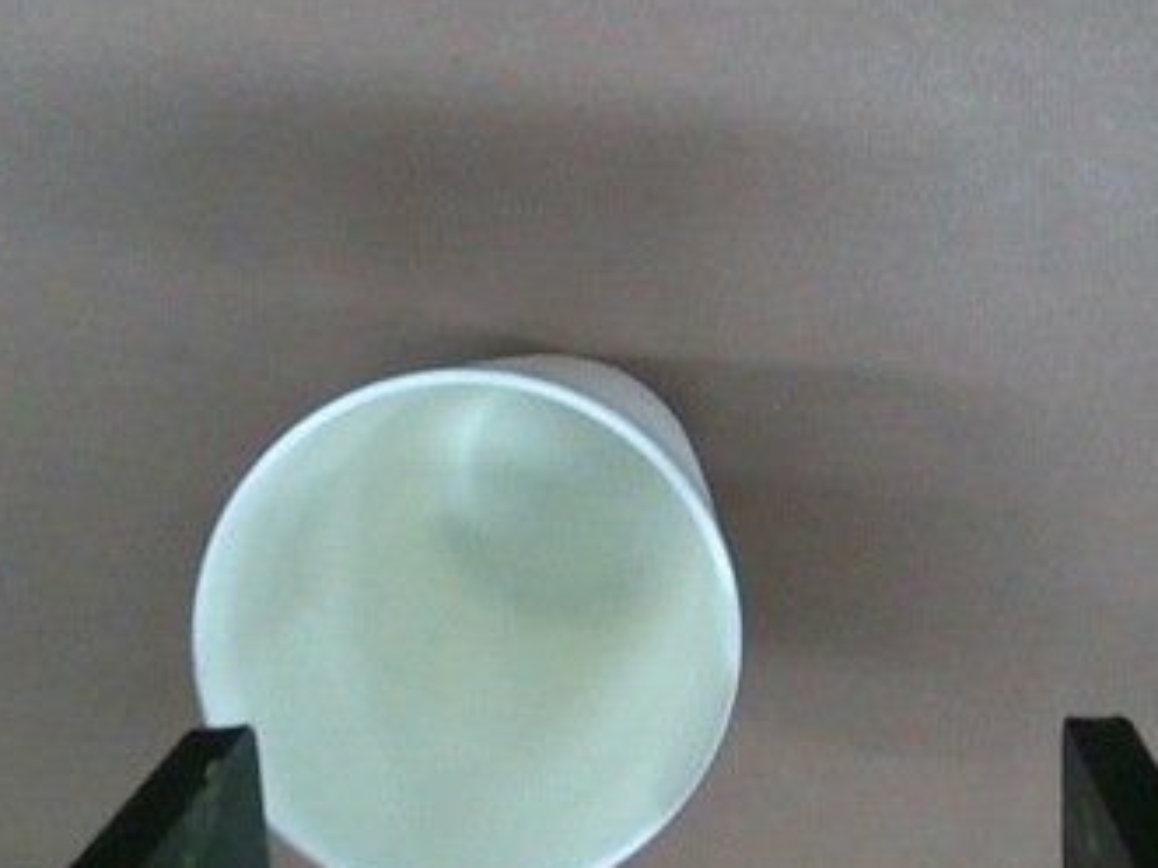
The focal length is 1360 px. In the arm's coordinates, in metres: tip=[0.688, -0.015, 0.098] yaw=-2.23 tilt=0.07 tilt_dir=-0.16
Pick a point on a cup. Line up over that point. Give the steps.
Cup: at (467, 617)
Spot straight below the gripper: (707, 526)
Offset right in the image: about -0.045 m
Offset up in the image: about -0.016 m
Image right, in the arm's axes = (cos(yaw), sin(yaw)) = (cos(-2.23), sin(-2.23)) = (-0.612, -0.790)
Image up, in the arm's axes = (-sin(yaw), cos(yaw)) = (0.790, -0.612)
Move = offset right * image right + offset up * image up = -0.045 * (-0.612, -0.790) + (-0.016) * (0.790, -0.612) = (0.015, 0.045) m
Goal = tip + move = (0.688, -0.015) + (0.015, 0.045) = (0.703, 0.030) m
Distance to move = sqrt(0.015^2 + 0.045^2) = 0.047 m
Lined up before moving (within 0.02 m)? 0.047 >= 0.02, so no
